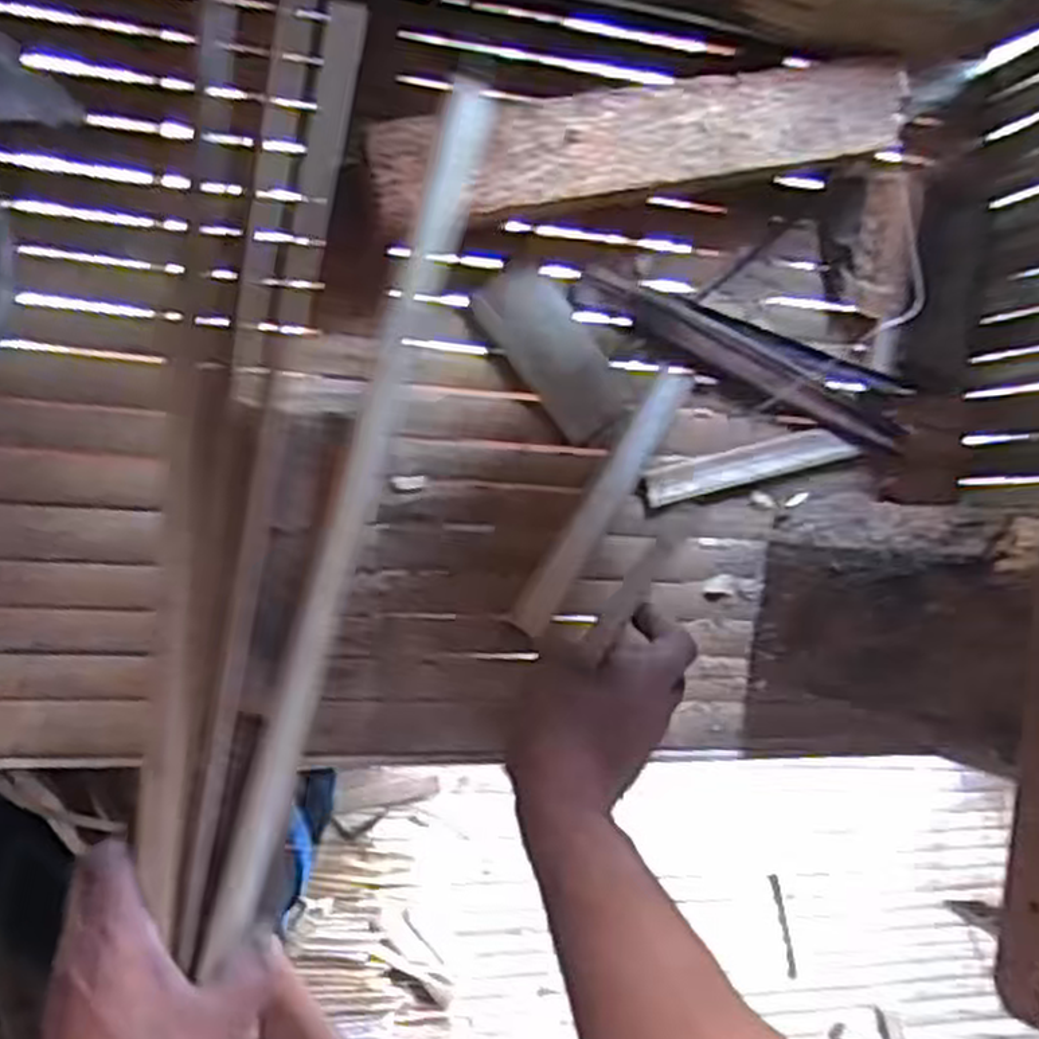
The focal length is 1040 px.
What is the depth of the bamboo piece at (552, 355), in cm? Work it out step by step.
Opposite edges: (487, 280), (613, 436)
True size ~ 11.2 cm
Apparent size = sqrt((613 - 487)**2 + (436 - 280)**2) = 201 px
Depth = focal length * true size / apparent size = 1040 * 11.2 / 201 = 58.0 cm
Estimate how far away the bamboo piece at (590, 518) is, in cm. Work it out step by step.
Opposite edges: (684, 371), (522, 631)
True size ~ 17.6 cm
Apparent size = sqrt((684 - 522)**2 + (631 - 371)**2) = 306 px
Depth = focal length * true size / apparent size = 1040 * 17.6 / 306 = 59.8 cm
